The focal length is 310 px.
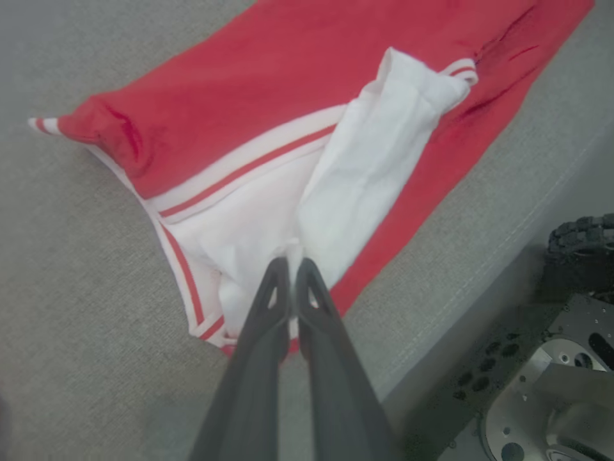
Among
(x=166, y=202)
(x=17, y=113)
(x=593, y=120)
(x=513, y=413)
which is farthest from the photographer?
(x=513, y=413)

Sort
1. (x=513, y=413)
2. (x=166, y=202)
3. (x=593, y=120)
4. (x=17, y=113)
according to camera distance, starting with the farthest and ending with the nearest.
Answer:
(x=513, y=413)
(x=593, y=120)
(x=17, y=113)
(x=166, y=202)

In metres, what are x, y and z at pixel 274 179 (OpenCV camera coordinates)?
(-0.016, -0.025, 0.152)

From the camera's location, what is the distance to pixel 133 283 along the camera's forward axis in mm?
153

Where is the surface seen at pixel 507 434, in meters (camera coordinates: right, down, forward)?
(0.200, 0.204, 0.316)

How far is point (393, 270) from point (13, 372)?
19.5cm

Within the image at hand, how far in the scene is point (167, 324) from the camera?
15.3 centimetres

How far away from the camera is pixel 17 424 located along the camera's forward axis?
136mm

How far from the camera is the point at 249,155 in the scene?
151 millimetres

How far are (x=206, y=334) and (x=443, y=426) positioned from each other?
33.6 cm

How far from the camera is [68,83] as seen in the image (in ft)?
0.564

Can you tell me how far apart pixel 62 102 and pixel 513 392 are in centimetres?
45.2

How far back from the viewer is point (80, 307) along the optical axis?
0.149 metres

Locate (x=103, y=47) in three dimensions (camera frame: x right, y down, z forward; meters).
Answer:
(-0.122, -0.110, 0.178)

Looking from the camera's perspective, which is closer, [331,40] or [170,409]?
[170,409]

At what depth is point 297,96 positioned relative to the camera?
6.31 inches

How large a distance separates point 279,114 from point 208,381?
13.7 cm

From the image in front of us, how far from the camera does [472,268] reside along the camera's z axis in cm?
18.8

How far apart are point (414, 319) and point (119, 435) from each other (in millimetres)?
159

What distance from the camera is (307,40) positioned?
0.171 meters

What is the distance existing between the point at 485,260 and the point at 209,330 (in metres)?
0.160

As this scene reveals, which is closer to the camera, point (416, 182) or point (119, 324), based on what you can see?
point (119, 324)

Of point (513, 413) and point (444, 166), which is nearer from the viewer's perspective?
point (444, 166)
